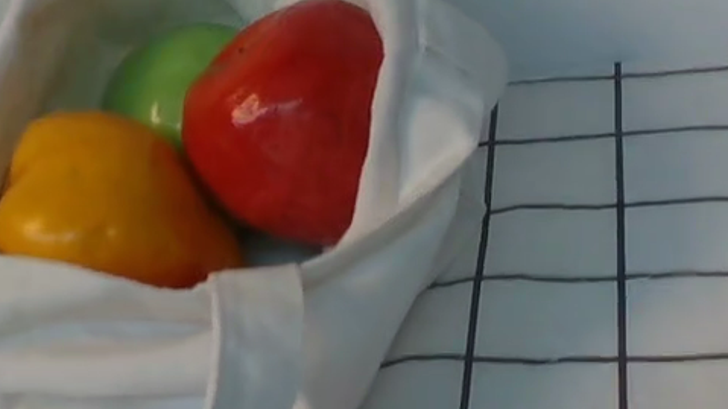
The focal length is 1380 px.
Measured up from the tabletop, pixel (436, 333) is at 0.000 m.
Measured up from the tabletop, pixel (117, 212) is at 0.081 m.
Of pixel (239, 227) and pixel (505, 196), pixel (239, 227) is higher.
